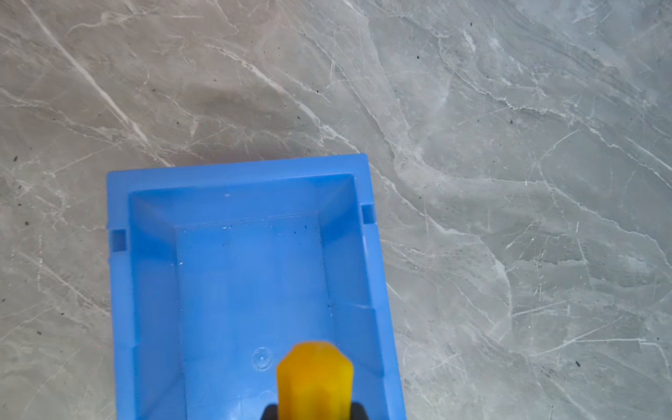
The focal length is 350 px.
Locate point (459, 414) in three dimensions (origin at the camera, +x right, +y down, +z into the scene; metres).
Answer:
(0.111, 0.175, 0.320)

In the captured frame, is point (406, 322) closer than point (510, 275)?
Yes

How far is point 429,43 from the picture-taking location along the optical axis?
0.390 meters

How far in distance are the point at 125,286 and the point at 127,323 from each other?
0.018 m

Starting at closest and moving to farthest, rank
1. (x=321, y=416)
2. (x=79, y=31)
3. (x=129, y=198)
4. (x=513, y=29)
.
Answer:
(x=321, y=416), (x=129, y=198), (x=79, y=31), (x=513, y=29)

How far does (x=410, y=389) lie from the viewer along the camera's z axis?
0.314 meters

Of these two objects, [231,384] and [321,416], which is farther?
[231,384]

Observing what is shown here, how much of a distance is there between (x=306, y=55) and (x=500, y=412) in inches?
14.57

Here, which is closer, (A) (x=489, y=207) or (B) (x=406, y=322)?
(B) (x=406, y=322)

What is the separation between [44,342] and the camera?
10.13 inches

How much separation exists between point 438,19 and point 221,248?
0.326m

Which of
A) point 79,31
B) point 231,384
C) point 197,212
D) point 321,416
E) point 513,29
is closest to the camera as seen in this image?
point 321,416

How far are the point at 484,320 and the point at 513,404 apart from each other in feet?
0.248

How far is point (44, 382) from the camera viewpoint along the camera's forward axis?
0.827 feet

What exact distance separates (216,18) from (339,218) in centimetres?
23.0

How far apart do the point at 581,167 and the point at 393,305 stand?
263mm

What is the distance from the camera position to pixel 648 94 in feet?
1.464

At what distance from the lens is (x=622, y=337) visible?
373 mm

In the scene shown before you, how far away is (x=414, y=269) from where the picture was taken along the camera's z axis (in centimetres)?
33.7

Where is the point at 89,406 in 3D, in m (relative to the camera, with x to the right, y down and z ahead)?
(-0.192, 0.143, 0.256)

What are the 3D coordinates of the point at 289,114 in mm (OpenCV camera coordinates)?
(-46, -85, 338)

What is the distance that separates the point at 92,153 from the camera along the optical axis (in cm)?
29.1

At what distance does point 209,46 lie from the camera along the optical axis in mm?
333
